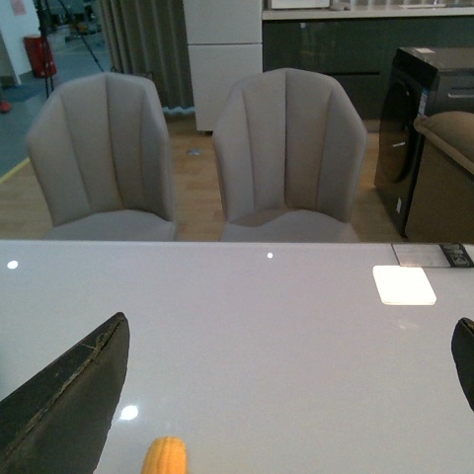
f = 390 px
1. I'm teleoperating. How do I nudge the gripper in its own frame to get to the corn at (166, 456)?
In the end effector's own frame, reaching the corn at (166, 456) takes a move of 9.5 centimeters left, 29.1 centimeters down and 14.1 centimeters forward.
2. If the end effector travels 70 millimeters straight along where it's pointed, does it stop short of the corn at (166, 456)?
yep
